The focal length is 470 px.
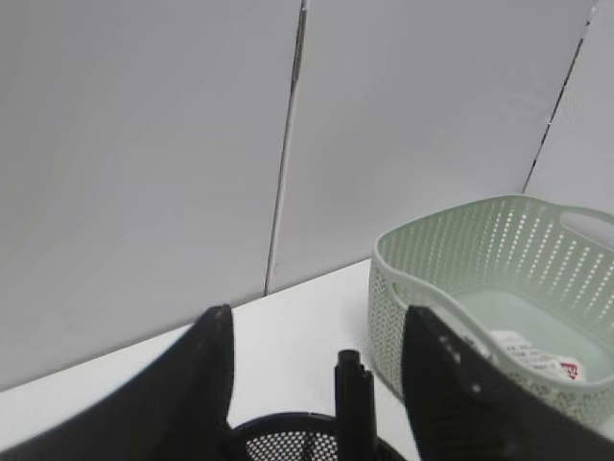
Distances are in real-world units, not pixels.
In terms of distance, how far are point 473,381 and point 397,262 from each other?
269 mm

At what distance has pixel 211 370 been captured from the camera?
96 millimetres

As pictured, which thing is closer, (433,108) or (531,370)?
(531,370)

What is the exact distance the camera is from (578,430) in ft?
0.225

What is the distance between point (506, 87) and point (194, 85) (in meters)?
0.353

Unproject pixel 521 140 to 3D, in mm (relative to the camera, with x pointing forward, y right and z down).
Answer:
(567, 256, -87)

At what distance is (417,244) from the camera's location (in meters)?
0.362

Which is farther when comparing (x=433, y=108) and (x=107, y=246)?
(x=433, y=108)

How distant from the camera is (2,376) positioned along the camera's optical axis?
269mm

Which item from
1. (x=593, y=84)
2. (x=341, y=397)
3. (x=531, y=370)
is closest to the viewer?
(x=341, y=397)

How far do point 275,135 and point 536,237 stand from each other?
248mm

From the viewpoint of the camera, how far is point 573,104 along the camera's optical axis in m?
0.562

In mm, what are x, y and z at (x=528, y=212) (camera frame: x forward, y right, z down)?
(410, 191, -1)

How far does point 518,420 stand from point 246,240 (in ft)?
0.937

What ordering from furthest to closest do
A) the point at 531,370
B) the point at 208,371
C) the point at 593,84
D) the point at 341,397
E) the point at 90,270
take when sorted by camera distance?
the point at 593,84 → the point at 90,270 → the point at 531,370 → the point at 341,397 → the point at 208,371

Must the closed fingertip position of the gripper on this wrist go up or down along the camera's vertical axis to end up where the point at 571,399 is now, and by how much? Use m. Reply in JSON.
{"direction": "down", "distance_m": 0.051}

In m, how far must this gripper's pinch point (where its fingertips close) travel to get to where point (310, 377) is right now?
0.214

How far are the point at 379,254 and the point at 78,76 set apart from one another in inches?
7.52

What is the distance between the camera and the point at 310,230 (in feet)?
1.280

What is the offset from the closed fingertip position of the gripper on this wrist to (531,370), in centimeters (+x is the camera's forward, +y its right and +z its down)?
(9.8, 10.0, 3.6)

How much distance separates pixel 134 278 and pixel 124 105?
110mm

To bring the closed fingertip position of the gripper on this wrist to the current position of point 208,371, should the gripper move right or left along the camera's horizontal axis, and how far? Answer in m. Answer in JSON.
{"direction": "left", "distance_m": 0.022}

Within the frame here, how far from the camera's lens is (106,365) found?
306 mm

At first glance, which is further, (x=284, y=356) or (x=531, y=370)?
(x=284, y=356)

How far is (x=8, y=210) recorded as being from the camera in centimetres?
23.4

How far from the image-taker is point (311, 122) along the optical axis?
0.338 m

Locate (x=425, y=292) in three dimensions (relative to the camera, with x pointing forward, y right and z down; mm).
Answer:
(253, 63, 42)
